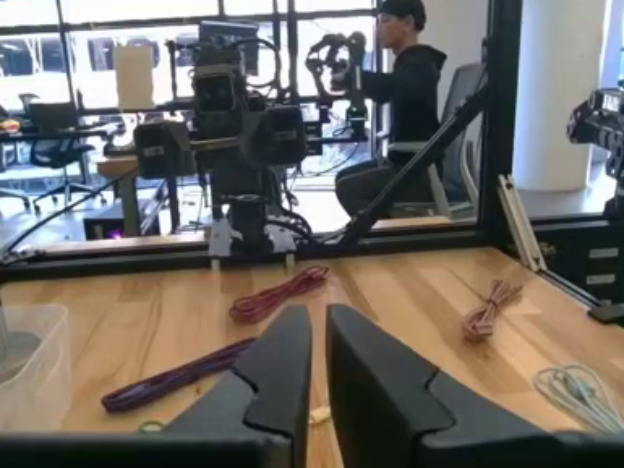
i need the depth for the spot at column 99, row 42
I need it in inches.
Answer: Roughly 157.5in
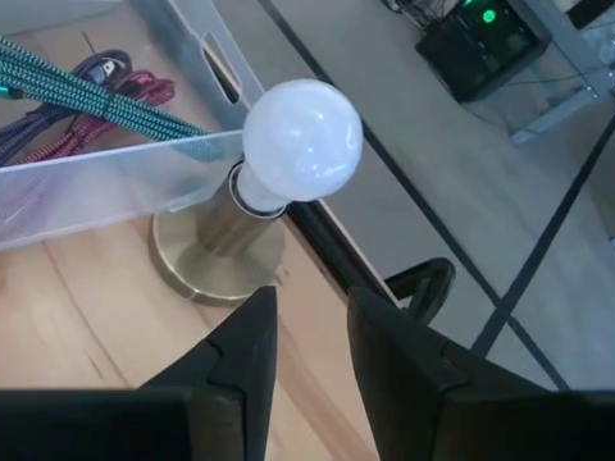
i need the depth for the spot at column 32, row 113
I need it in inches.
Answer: Roughly 9.7in
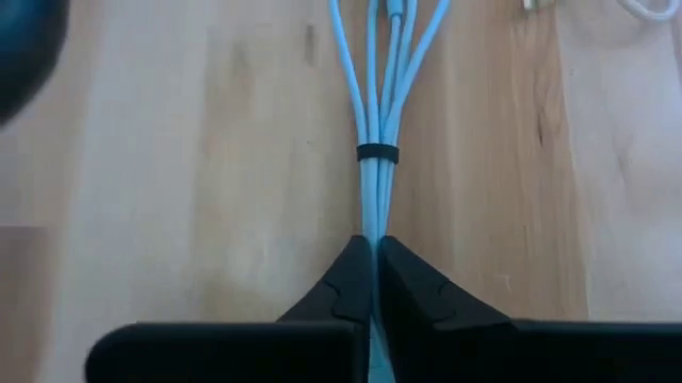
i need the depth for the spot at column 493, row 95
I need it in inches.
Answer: Roughly 4.9in
